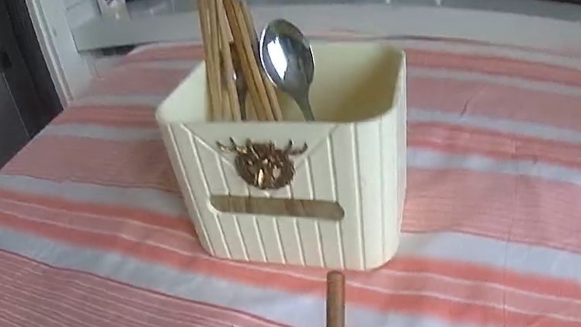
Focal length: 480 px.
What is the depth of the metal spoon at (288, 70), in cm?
37.6
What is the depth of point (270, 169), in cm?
29.8
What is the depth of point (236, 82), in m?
0.371
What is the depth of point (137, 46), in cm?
78.0
